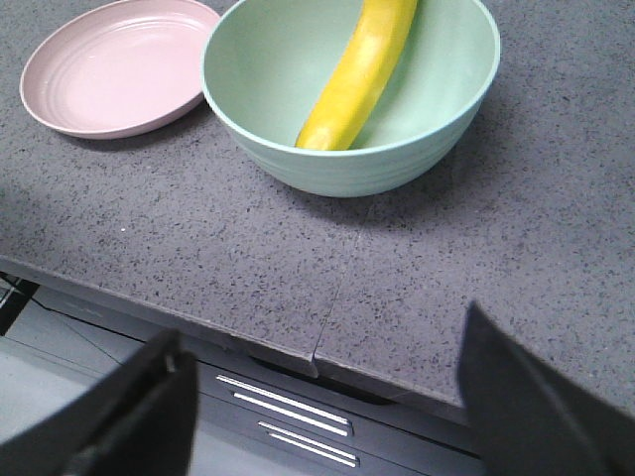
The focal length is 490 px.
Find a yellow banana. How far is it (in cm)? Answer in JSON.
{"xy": [358, 81], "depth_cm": 35.2}
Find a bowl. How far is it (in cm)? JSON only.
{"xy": [272, 54], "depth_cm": 39.0}
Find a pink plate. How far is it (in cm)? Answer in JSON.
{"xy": [115, 74], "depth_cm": 47.1}
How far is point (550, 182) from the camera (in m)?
0.357
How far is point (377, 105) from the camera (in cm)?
40.1
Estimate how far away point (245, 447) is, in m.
1.048
